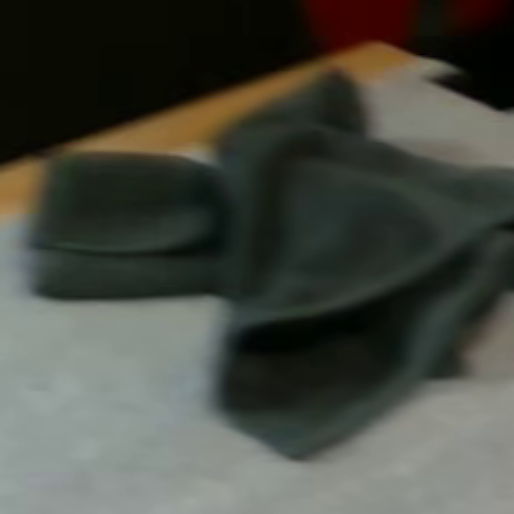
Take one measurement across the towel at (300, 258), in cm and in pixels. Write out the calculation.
True size ≈ 20.2 cm
Edges: (81, 154), (471, 339)
Size in pixels = √((471 − 81)² + (339 − 154)²) = 432 px
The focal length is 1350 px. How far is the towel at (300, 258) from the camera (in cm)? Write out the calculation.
Distance = focal length × true size ÷ size in pixels = 1350 × 20.2 ÷ 432 = 63.1 cm
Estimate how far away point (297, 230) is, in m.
0.621
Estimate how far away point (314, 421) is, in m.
0.540
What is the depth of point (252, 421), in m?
0.540
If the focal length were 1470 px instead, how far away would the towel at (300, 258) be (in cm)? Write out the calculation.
Distance = focal length × true size ÷ size in pixels = 1470 × 20.2 ÷ 432 = 68.7 cm
